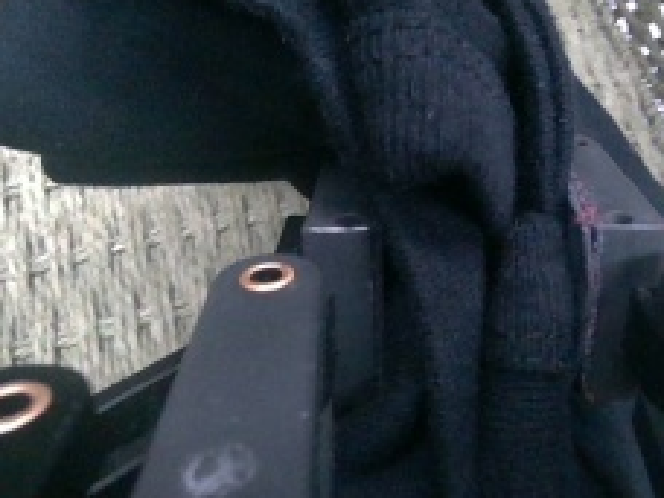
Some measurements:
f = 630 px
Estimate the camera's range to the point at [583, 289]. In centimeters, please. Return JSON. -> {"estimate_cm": 8.3}
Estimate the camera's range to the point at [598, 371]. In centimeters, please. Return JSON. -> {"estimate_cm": 8.5}
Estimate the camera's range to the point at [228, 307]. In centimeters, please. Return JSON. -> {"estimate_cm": 7.6}
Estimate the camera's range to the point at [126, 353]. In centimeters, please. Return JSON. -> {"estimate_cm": 18.9}
